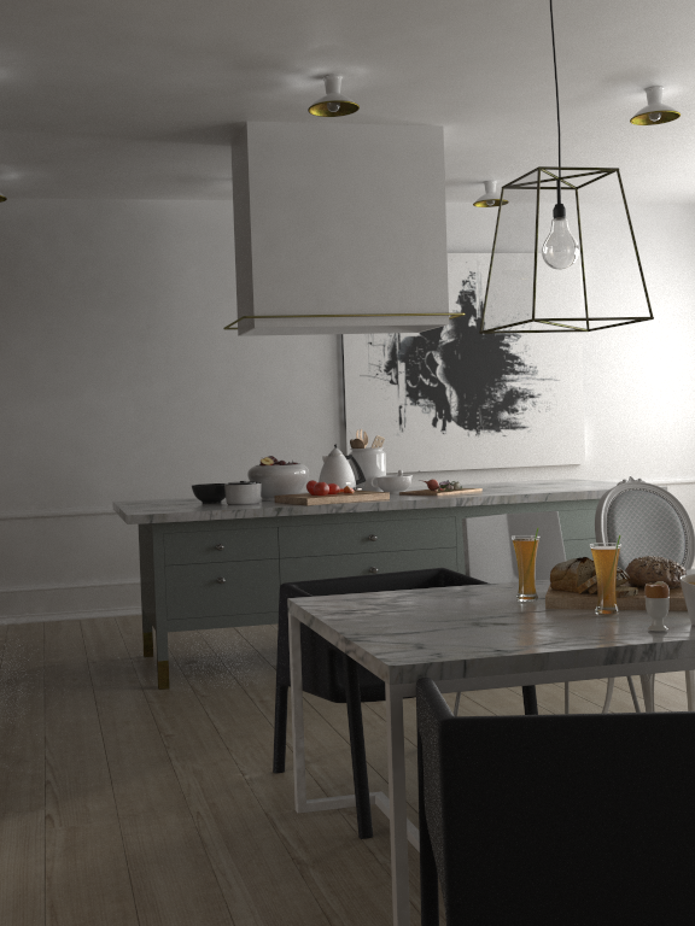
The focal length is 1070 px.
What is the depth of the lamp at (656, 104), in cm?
438.1
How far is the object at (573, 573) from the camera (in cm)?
269.2
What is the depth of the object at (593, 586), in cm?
260.3
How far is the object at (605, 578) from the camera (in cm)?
248.9
